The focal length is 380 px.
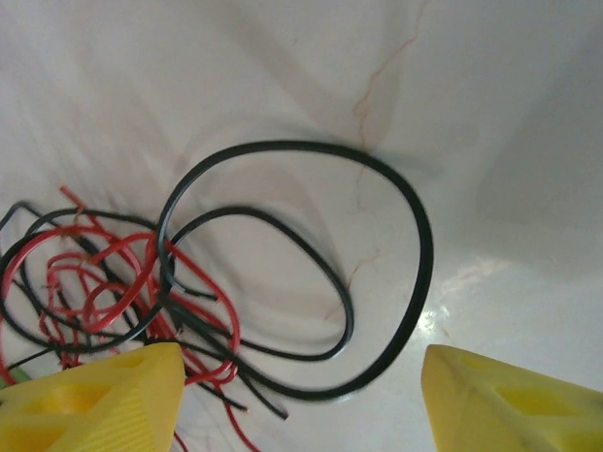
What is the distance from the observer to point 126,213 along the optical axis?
176 millimetres

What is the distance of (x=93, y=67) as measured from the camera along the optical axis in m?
0.136

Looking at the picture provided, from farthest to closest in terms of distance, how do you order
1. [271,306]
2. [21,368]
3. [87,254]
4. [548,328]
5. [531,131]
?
[21,368], [87,254], [271,306], [548,328], [531,131]

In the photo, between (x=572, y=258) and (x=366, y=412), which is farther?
(x=366, y=412)

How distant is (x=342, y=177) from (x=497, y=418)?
70 mm

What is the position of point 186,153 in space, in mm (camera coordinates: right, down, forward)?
(-41, -26, 136)

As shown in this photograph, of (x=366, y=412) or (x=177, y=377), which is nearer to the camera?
(x=177, y=377)

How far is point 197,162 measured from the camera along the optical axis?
0.136 metres

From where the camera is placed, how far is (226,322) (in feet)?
0.599

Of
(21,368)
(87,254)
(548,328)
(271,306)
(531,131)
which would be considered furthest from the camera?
(21,368)

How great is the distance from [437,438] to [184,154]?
0.381 feet

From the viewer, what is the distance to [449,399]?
0.079 m

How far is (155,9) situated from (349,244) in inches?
3.61

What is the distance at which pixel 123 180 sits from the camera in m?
0.163

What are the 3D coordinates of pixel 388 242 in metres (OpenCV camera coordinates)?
(0.026, 0.005, 0.115)

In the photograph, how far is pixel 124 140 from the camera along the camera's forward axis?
0.149m

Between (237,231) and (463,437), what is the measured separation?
0.325 ft

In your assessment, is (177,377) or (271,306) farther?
(271,306)

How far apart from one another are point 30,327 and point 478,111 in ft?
1.397

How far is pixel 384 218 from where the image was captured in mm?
112

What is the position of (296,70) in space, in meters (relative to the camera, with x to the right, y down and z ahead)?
(-0.001, -0.041, 0.101)

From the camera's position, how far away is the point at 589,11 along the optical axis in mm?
69

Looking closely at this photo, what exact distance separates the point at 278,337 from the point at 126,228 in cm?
8.9
